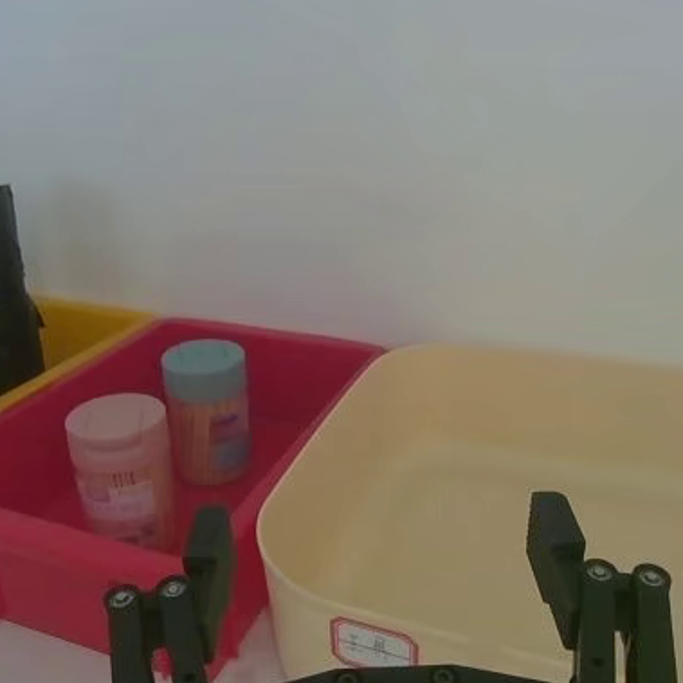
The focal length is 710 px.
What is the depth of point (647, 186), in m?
0.385
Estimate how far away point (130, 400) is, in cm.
36.9
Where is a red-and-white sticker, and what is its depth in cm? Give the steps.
Position in the image: (359, 644)
Edges: (333, 637), (416, 660)
Apparent span = sqrt((416 - 333)^2 + (660 - 637)^2) = 86 px
Real span: about 3.1 cm
Depth = focal length * real span / apparent span = 710 * 3.1 / 86 = 25.6 cm
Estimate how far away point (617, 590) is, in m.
0.146
